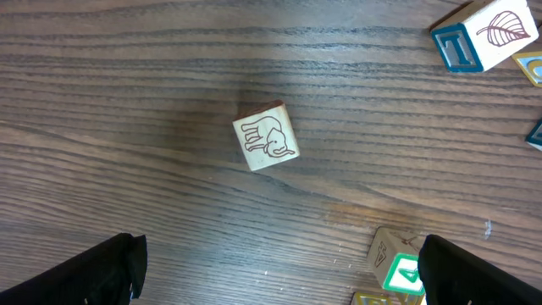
How wide is the elephant cube at pixel (262, 126), for grasping purposes, in millimeters?

About 29 mm.

If you measured straight from the elephant drawing at pixel (269, 142) to the elephant cube at pixel (262, 126) with a ruler, what would you get, in millimeters?

About 10 mm.

